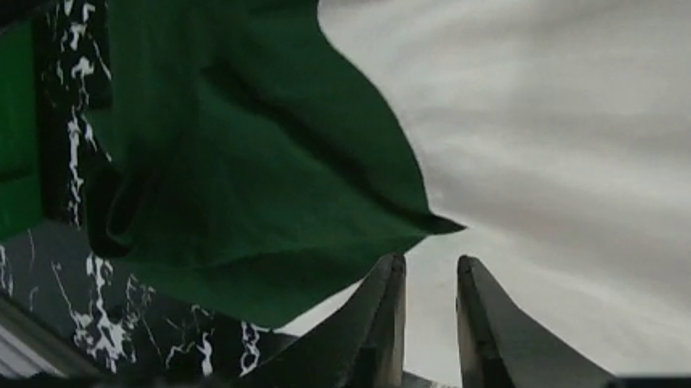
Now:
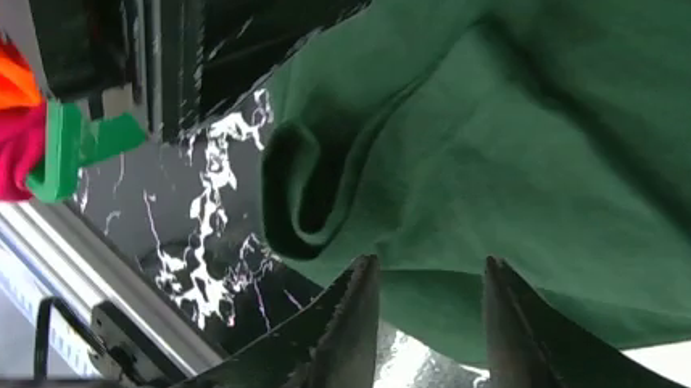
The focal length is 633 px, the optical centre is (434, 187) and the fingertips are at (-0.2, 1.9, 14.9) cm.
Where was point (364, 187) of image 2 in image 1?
[161, 198]
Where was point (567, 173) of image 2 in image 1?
[284, 158]
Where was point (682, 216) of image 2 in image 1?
[346, 166]
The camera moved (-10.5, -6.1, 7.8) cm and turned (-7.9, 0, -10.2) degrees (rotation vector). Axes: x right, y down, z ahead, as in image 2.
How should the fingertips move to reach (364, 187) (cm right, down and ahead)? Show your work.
Same point in image 1: (161, 198)
Lens distortion: small
With the camera's turn undone = (161, 198) rotated by (7.9, 0, 10.2) degrees = (168, 61)
Parallax in x = 168 - 364 = -196 px
Pixels from centre = 168 - 434 = -266 px
Depth = (focal length * move right - pixels from centre * move ahead) / parallax = (633 * (-10.5) - (-266) * 7.8) / (-196) = (-6646.5 - (-2074.8)) / (-196) = -4571.7 / (-196) = 23.3 cm
Right of the camera = (x - centre x) * depth / focal length = (364 - 434) * 23.3 / 633 = -2.6 cm
Down from the camera = (y - centre y) * depth / focal length = (187 - 187) * 23.3 / 633 = 0.0 cm
From the fingertips = (right, down, depth) - fingertips = (-2.6, 0.0, 23.3) - (-0.2, 1.9, 14.9) = (-2.4, -1.9, 8.4) cm
Between the fingers? no
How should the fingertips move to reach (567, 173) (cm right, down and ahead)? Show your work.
Same point in image 1: (284, 158)
Lens distortion: small
With the camera's turn undone = (284, 158) rotated by (7.9, 0, 10.2) degrees = (297, 43)
Parallax in x = 297 - 567 = -270 px
Pixels from centre = 297 - 434 = -137 px
Depth = (focal length * move right - pixels from centre * move ahead) / parallax = (633 * (-10.5) - (-137) * 7.8) / (-270) = (-6646.5 - (-1068.6)) / (-270) = -5577.9 / (-270) = 20.7 cm
Right of the camera = (x - centre x) * depth / focal length = (567 - 434) * 20.7 / 633 = 4.3 cm
Down from the camera = (y - centre y) * depth / focal length = (173 - 187) * 20.7 / 633 = -0.5 cm
From the fingertips = (right, down, depth) - fingertips = (4.3, -0.5, 20.7) - (-0.2, 1.9, 14.9) = (4.5, -2.4, 5.8) cm
Between the fingers? no
